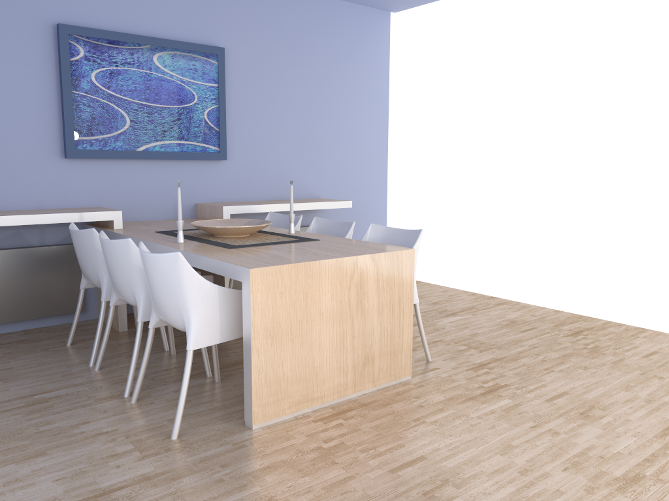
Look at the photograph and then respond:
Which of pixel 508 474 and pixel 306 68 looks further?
pixel 306 68

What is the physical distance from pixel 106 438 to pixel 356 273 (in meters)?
1.32

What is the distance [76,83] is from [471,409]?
11.0 ft

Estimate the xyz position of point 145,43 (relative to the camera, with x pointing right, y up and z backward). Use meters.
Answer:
(-1.40, 1.53, -4.29)

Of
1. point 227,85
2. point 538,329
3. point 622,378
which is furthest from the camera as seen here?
point 227,85

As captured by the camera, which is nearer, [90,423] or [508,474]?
[508,474]

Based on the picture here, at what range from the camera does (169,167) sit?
15.1ft

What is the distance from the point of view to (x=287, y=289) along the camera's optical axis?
257cm

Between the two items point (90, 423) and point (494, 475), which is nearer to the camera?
point (494, 475)

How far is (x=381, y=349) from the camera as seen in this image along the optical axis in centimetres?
299

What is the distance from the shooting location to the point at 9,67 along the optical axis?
12.5 ft

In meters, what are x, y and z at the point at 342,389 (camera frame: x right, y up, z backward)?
(0.04, -0.68, -2.85)

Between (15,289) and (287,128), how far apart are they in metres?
2.57

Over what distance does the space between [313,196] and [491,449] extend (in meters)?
3.51

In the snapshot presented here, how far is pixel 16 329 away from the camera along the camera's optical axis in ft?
13.2

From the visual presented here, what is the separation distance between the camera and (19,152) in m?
3.91

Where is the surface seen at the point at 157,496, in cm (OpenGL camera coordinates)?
(-62, -86, -203)

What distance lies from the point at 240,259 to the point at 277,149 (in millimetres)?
2713

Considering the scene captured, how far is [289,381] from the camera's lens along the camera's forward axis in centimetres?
263

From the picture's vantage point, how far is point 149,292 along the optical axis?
2.66m

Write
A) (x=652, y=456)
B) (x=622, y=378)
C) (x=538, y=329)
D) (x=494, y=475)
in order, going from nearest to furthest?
(x=494, y=475), (x=652, y=456), (x=622, y=378), (x=538, y=329)

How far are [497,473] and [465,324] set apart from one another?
83.3 inches

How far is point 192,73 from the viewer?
14.9 feet
